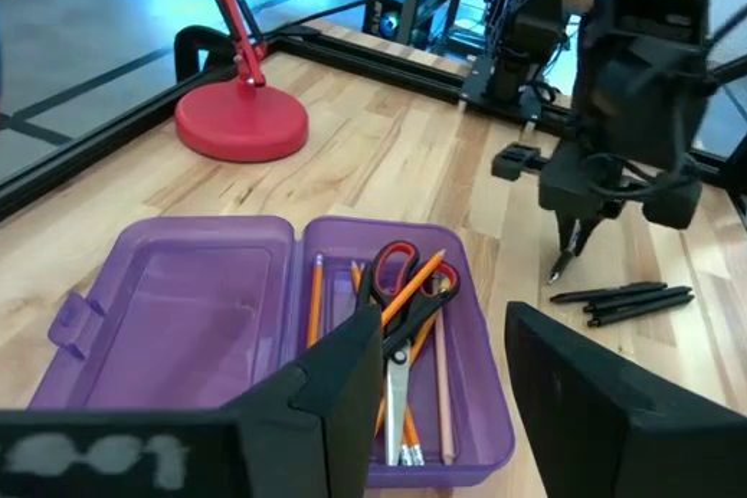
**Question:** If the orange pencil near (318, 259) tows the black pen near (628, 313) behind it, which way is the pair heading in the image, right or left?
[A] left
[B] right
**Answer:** [A]

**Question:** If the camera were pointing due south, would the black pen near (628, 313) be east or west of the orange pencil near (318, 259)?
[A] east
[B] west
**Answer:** [B]

